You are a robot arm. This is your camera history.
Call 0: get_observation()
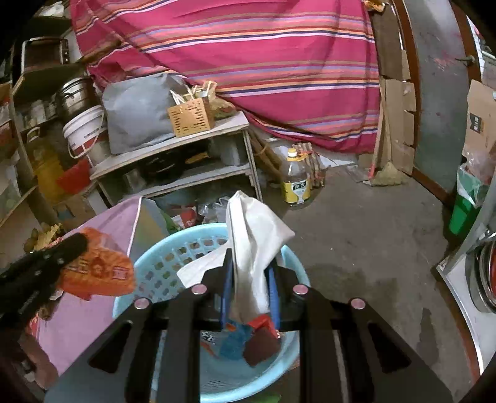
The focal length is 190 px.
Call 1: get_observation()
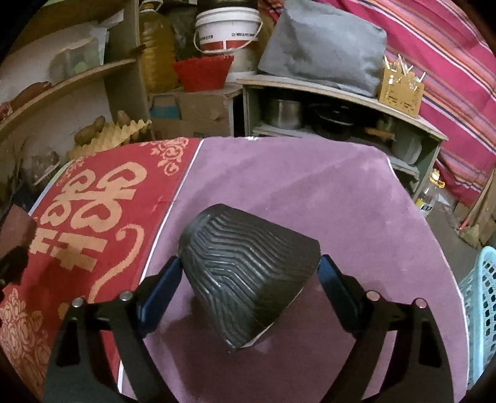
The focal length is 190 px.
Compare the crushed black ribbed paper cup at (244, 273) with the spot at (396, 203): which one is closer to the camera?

the crushed black ribbed paper cup at (244, 273)

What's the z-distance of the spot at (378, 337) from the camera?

44 millimeters

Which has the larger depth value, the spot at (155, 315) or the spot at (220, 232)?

the spot at (220, 232)

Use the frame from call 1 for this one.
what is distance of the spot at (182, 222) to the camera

181 millimeters

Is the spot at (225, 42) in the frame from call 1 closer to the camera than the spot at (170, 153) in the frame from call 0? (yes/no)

yes

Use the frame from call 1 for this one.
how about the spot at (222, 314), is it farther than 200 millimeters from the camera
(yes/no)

no

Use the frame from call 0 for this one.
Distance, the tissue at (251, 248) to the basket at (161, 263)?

226 millimeters

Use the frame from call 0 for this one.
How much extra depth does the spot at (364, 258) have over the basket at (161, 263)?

433 millimeters

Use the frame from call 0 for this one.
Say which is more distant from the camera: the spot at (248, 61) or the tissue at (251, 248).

the spot at (248, 61)

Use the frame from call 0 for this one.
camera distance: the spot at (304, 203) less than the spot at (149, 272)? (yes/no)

no

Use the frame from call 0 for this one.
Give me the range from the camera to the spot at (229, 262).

105 millimeters

